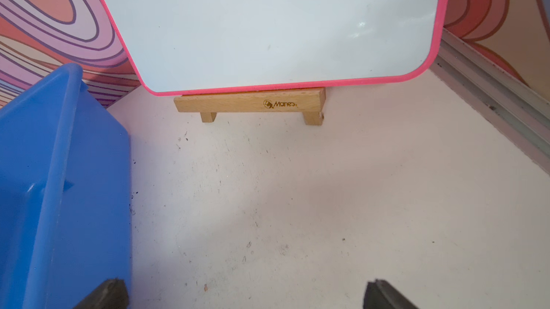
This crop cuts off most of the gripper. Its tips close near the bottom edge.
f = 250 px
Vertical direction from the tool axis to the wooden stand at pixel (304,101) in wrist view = up
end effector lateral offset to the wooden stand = right by 53 mm
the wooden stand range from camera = 253 mm
